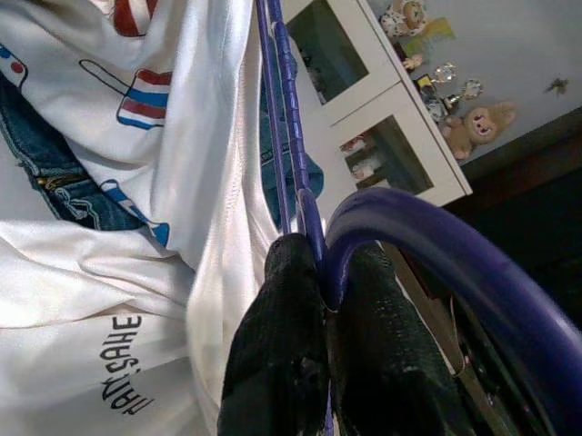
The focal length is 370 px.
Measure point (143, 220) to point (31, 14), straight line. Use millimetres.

about 130 mm

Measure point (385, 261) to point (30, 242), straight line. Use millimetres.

about 191 mm

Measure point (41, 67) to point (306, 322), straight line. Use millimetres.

about 242 mm

